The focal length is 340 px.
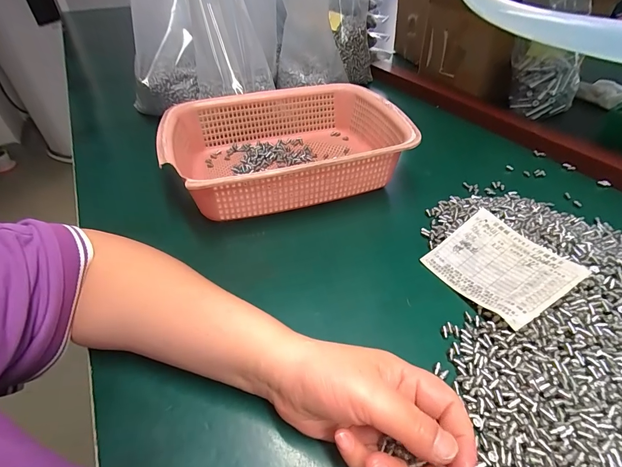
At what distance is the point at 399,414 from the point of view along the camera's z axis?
178 mm

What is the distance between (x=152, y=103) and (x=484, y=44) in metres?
0.568

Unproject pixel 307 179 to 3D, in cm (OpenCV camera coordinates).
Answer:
(-0.4, -6.0, 37.4)

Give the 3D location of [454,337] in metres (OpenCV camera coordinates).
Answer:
(0.120, 0.087, 0.283)

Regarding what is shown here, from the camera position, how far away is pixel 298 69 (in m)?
0.591

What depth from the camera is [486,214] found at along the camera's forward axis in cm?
35.3

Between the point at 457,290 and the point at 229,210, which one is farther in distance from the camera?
the point at 229,210

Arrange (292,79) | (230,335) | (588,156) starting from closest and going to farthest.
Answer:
1. (230,335)
2. (588,156)
3. (292,79)

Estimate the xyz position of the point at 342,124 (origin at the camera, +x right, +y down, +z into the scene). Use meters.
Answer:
(0.051, -0.176, 0.549)

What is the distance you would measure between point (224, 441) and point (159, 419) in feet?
0.164

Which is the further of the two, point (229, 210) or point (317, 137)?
point (317, 137)

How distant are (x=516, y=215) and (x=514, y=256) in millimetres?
73

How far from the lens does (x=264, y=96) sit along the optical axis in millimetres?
508

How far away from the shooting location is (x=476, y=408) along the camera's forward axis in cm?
24.1

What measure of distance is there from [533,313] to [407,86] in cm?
58.1

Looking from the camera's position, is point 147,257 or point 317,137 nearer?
point 147,257

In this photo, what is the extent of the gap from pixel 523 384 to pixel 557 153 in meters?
0.377

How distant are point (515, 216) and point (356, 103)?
0.279m

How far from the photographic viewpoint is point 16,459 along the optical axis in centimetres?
19.3

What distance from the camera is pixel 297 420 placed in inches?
8.44

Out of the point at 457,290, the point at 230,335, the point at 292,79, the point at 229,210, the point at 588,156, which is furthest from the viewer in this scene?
the point at 292,79

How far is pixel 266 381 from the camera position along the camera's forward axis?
21.7 centimetres

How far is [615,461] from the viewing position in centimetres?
21.0
